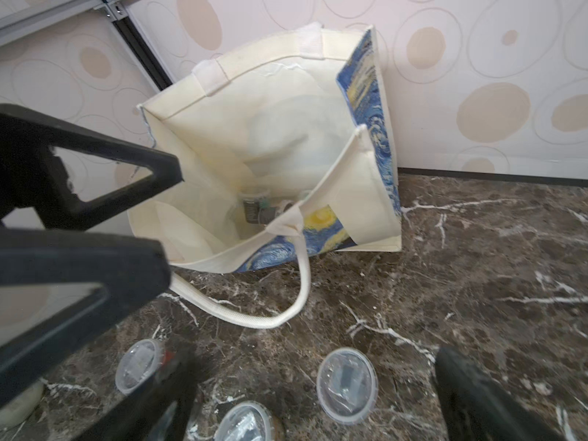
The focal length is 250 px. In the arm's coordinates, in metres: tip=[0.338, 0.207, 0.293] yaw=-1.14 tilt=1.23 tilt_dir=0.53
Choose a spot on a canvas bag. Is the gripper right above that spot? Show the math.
Canvas bag: at (270, 126)
Where the gripper would land: (382, 432)
Gap right in the image: about -0.106 m
Gap up in the image: about 0.368 m
Image right, in the arm's axes = (cos(yaw), sin(yaw)) = (cos(-1.14), sin(-1.14)) = (0.418, -0.909)
Image up, in the arm's axes = (-sin(yaw), cos(yaw)) = (0.909, 0.418)
Move = gap right * image right + gap up * image up = -0.106 * (0.418, -0.909) + 0.368 * (0.909, 0.418) = (0.290, 0.250) m
New position = tip + move = (0.338, 0.207) + (0.290, 0.250) = (0.628, 0.457) m
Distance to move = sqrt(0.290^2 + 0.250^2) = 0.383 m
Lined up (within 0.02 m)? 0.383 >= 0.02, so no
